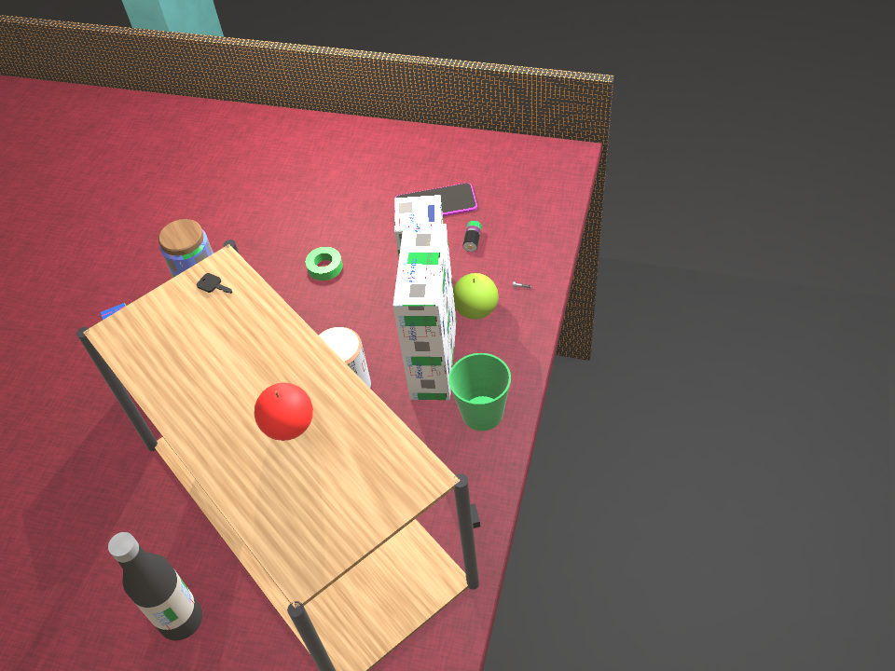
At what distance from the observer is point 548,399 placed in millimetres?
2269

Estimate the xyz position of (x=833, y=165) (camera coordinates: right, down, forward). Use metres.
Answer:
(1.081, -0.477, 2.674)

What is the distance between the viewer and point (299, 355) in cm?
117.1

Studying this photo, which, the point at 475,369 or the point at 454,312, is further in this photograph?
the point at 454,312

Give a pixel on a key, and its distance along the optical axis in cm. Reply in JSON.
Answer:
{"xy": [212, 283], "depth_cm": 124.9}

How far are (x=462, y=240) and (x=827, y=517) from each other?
3.389ft

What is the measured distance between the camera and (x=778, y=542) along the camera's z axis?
2011 mm

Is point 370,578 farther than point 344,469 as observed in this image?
Yes

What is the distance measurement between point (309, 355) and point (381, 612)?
1.181 feet

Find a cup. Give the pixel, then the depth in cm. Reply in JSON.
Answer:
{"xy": [480, 387], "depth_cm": 143.9}

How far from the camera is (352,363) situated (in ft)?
4.56

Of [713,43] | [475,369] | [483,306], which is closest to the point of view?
[475,369]

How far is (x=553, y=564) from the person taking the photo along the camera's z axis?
201.7 cm

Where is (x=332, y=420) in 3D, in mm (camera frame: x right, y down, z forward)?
(-134, 99, 1110)

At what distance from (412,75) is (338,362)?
79.8 centimetres

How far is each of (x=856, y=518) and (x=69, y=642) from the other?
157.1 centimetres

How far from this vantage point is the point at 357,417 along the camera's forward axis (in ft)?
3.64

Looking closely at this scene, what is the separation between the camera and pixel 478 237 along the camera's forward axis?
5.365 feet

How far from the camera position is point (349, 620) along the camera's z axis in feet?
4.11
